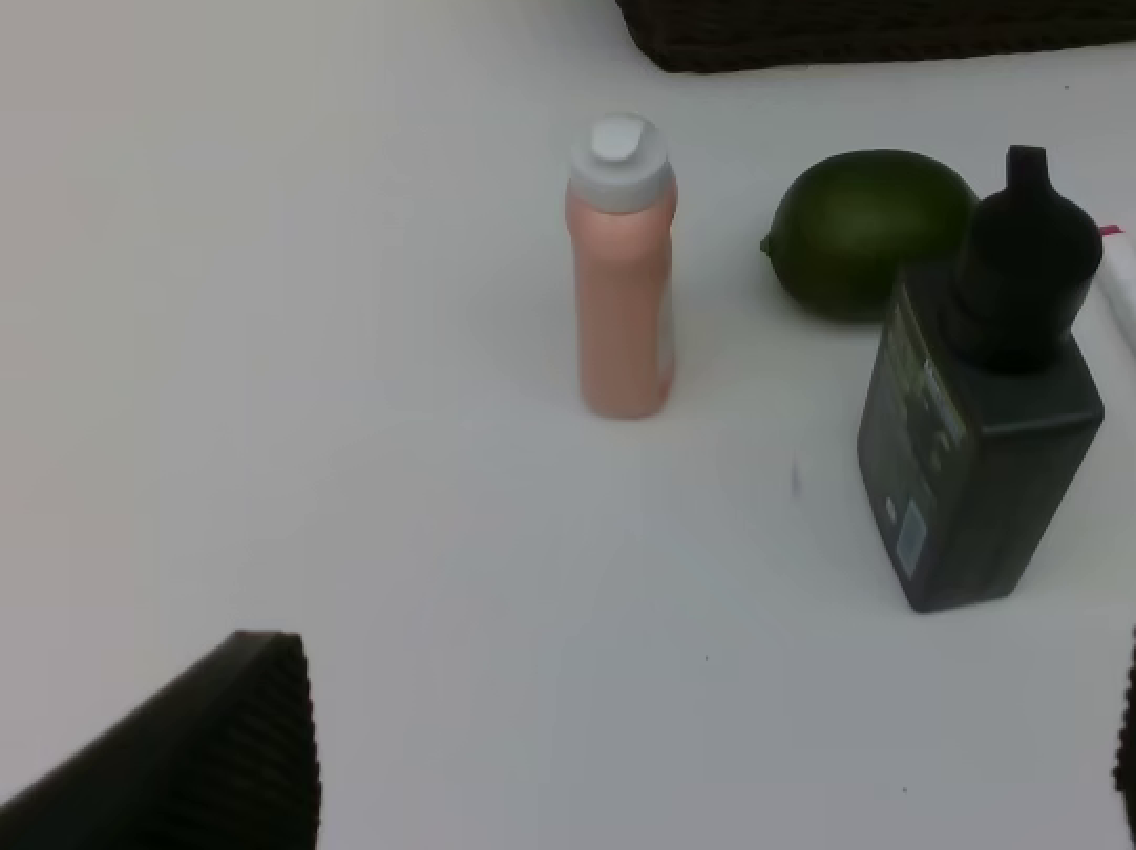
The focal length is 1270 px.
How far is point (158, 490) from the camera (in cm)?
41.8
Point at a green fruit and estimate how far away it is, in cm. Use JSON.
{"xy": [870, 210], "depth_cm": 43.1}
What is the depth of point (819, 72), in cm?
54.7
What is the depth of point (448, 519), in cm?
41.3
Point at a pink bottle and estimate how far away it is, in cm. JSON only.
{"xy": [622, 183], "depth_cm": 35.1}
